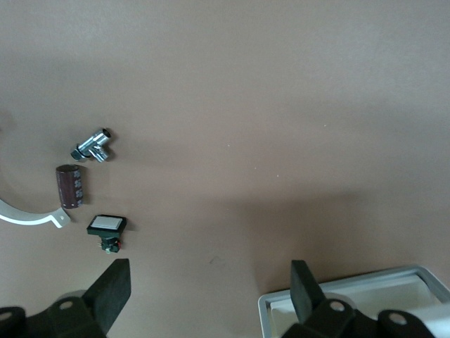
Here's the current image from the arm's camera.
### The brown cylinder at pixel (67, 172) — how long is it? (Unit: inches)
2.5 inches

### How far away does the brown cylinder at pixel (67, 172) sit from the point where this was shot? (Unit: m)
0.384 meters

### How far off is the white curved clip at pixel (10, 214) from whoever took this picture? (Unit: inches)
16.6 inches

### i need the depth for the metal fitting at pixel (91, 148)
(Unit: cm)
37.3 centimeters

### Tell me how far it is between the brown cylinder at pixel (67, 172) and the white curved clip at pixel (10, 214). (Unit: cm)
13.5 centimeters

